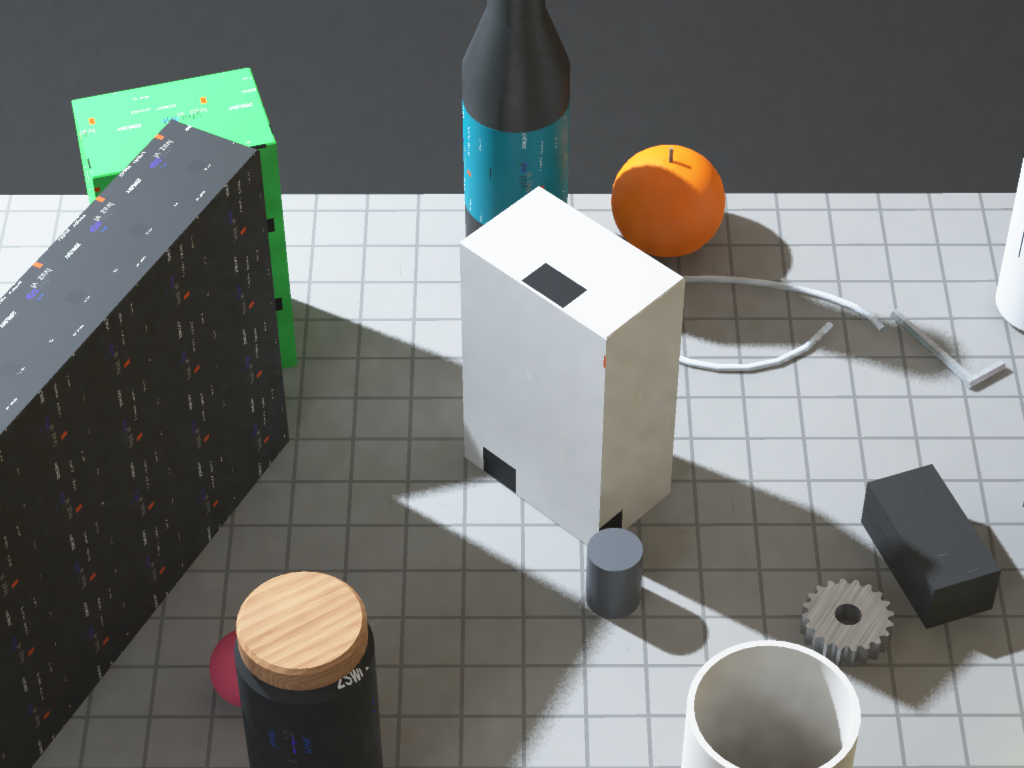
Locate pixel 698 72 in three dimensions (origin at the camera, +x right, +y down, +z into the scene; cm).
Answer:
(19.6, -32.8, 252.9)

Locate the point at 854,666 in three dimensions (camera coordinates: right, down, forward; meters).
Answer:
(0.173, 0.143, 1.216)

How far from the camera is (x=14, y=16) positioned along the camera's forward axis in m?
2.596

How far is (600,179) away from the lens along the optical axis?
2414 mm

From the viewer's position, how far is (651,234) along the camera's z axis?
4.552 feet

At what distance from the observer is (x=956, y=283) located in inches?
55.41

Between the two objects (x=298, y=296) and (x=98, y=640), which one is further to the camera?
(x=298, y=296)

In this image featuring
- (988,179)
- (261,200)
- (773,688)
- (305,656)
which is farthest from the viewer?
(988,179)

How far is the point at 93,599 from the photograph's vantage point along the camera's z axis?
1172 millimetres

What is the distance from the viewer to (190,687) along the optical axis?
3.963 ft

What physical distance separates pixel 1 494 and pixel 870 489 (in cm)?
45.8

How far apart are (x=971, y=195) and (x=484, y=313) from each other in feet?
1.277

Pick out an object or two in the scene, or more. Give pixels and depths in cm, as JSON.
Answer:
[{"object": "cylinder", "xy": [614, 573], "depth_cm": 121.0}]

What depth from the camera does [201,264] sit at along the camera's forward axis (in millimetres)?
1154

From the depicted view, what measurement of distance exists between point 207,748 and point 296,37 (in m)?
1.495

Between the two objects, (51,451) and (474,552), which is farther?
(474,552)

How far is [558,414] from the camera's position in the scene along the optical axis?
47.99 inches

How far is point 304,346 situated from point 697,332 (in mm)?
225
